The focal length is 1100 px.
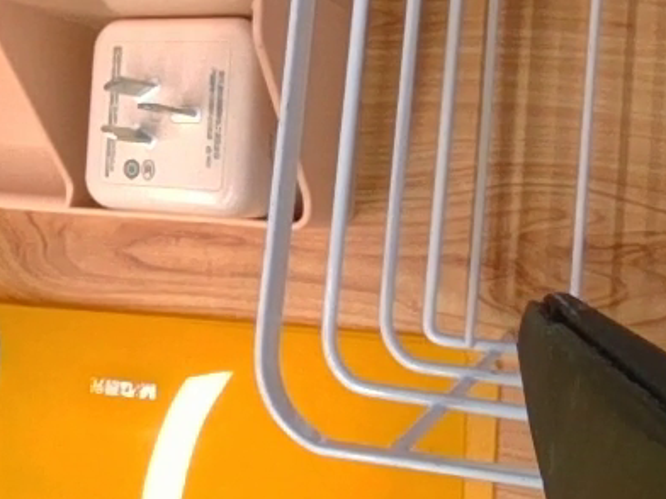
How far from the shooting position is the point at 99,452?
388 mm

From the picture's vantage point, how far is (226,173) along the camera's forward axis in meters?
0.309

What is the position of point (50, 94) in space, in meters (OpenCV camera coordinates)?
(-0.087, -0.048, 0.328)

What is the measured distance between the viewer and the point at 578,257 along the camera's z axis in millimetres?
333

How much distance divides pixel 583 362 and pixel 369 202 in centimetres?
23.8

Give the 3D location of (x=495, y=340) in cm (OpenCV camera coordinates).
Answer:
(5.0, 2.8, 34.7)

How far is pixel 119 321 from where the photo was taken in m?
0.383

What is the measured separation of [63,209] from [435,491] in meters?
0.149

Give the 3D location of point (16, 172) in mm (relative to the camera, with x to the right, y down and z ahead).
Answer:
(-111, -27, 375)

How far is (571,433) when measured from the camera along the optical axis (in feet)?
0.423

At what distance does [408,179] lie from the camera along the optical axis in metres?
0.355

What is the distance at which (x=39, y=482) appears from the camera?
39.6 cm

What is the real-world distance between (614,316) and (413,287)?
0.062m

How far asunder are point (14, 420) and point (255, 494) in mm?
96

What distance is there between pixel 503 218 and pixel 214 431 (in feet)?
0.398

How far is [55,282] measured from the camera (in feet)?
1.316

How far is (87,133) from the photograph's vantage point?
346 mm
